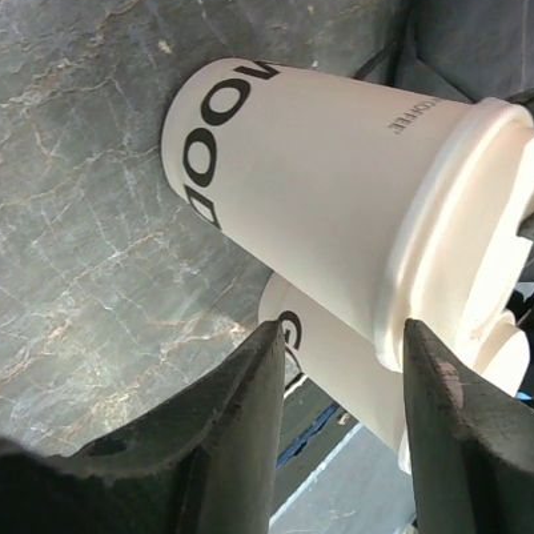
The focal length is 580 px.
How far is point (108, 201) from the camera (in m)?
0.203
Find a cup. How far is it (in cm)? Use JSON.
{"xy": [373, 183], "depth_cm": 15.2}
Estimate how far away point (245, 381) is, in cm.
10.1
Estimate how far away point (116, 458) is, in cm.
6.5
